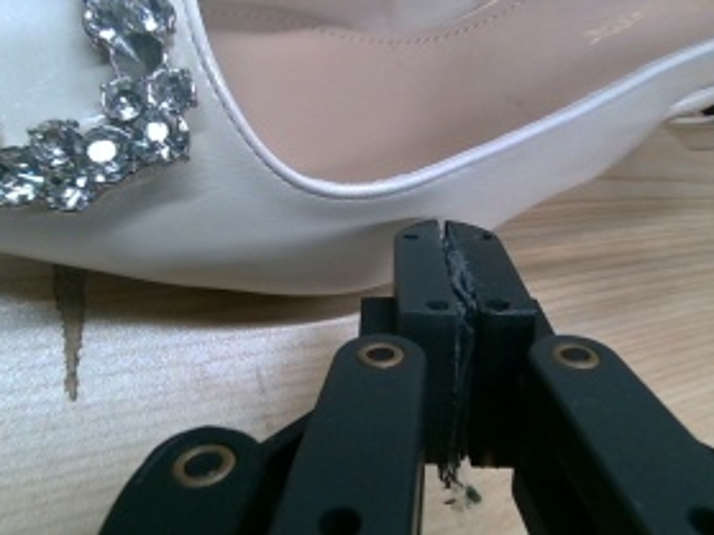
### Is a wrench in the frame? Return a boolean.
false

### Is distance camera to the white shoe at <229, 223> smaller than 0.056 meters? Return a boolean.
false

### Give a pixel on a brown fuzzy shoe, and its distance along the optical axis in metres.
not found

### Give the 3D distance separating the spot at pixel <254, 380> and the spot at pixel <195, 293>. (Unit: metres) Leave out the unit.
0.02

